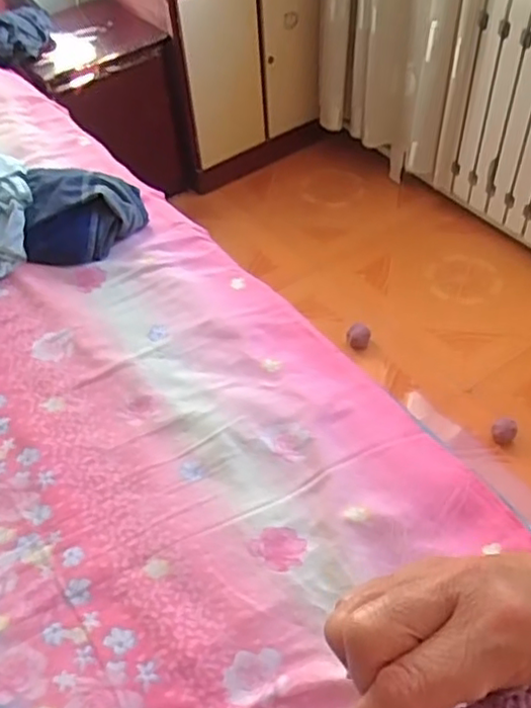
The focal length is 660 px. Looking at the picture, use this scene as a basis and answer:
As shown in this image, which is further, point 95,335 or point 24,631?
point 95,335

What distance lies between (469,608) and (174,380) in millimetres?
845

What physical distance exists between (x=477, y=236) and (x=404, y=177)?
310 millimetres

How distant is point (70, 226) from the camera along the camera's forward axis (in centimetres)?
123.5

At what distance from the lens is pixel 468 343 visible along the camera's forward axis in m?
1.719

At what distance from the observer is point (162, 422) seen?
97.2cm

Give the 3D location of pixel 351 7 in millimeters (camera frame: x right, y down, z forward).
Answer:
(269, -1058, 2141)

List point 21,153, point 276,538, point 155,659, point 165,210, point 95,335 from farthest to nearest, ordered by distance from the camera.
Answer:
point 21,153 > point 165,210 > point 95,335 > point 276,538 > point 155,659

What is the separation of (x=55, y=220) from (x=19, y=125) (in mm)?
582

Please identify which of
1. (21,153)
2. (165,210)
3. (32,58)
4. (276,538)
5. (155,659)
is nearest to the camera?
(155,659)

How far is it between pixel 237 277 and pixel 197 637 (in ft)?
2.144

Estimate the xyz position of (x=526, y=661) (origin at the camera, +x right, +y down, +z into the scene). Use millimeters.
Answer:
(83, 98, 200)

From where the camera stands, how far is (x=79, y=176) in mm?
1294

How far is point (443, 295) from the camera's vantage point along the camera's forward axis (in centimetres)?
180.6

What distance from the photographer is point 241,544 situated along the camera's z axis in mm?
822

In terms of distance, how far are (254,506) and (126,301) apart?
47.5 cm

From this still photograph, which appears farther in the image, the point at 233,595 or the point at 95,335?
the point at 95,335

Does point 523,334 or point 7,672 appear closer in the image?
point 7,672

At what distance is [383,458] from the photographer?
0.889m

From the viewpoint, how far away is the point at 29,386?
41.34 inches

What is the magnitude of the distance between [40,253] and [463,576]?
1169 mm

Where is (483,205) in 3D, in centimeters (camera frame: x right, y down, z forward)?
(61.9, -41.2, 189.9)

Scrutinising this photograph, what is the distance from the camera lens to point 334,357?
1.057 meters
